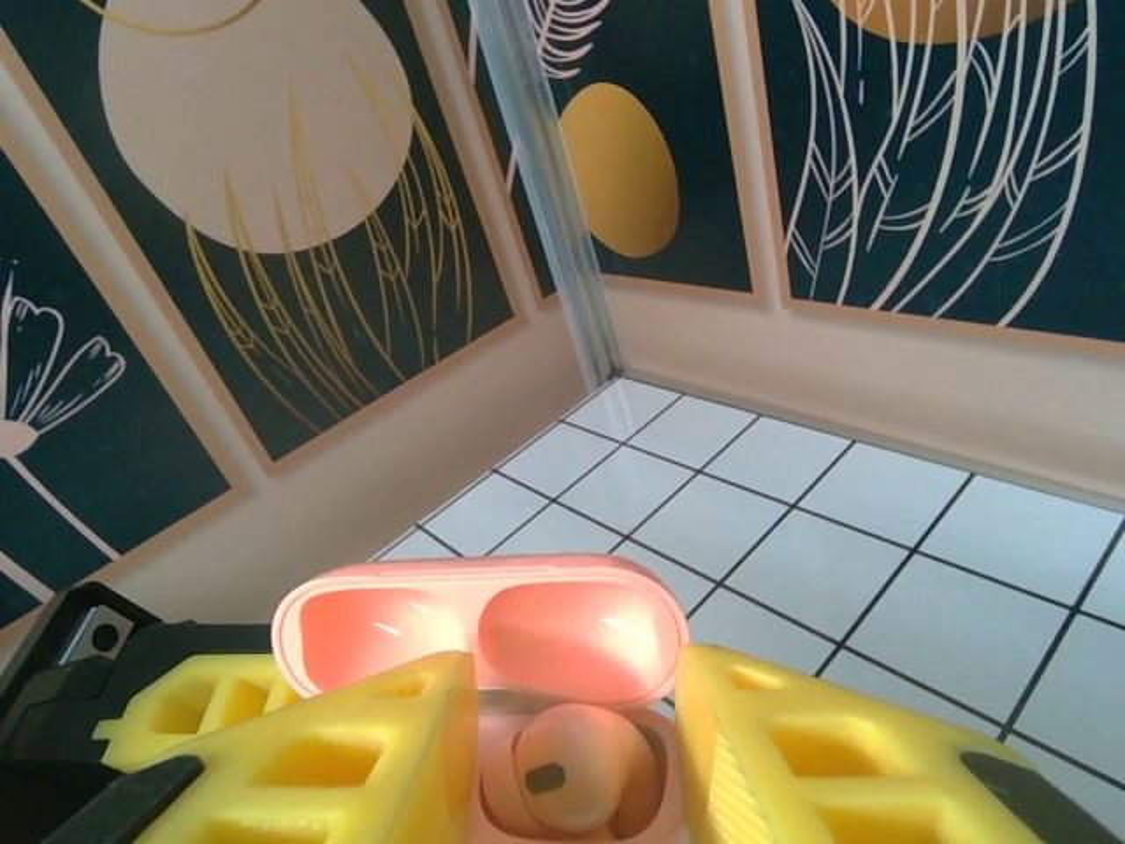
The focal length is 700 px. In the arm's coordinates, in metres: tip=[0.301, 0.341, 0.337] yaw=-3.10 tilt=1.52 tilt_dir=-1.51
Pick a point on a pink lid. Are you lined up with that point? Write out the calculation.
Pink lid: pixel (584, 628)
Where the gripper would land if it went straight down: (582, 697)
Gap right in the image ≈ 0.002 m
Gap up in the image ≈ 0.008 m
Image right, in the arm's axes = (cos(yaw), sin(yaw)) = (cos(-3.10), sin(-3.10)) = (-0.999, -0.042)
Image up, in the arm's axes = (-sin(yaw), cos(yaw)) = (0.042, -0.999)
Move = gap right · image right + gap up · image up = 0.002 · (-0.999, -0.042) + 0.008 · (0.042, -0.999) = (-0.002, -0.008) m
Goal = tip + move = (0.301, 0.341) + (-0.002, -0.008) = (0.299, 0.333) m
Length of the move = √((-0.002)² + (-0.008)²) = 0.008 m
Lined up (within 0.02 m)? 0.008 < 0.02, so yes
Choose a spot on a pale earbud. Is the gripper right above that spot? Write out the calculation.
Pale earbud: pixel (580, 772)
Where the gripper would land if it went straight down: (582, 697)
Gap right in the image ≈ 0.001 m
Gap up in the image ≈ -0.012 m
Image right, in the arm's axes = (cos(yaw), sin(yaw)) = (cos(-3.10), sin(-3.10)) = (-0.999, -0.042)
Image up, in the arm's axes = (-sin(yaw), cos(yaw)) = (0.042, -0.999)
Move = gap right · image right + gap up · image up = 0.001 · (-0.999, -0.042) + (-0.012) · (0.042, -0.999) = (-0.002, 0.012) m
Goal = tip + move = (0.301, 0.341) + (-0.002, 0.012) = (0.299, 0.353) m
Length of the move = √((-0.002)² + 0.012²) = 0.012 m
Lined up (within 0.02 m)? 0.012 < 0.02, so yes
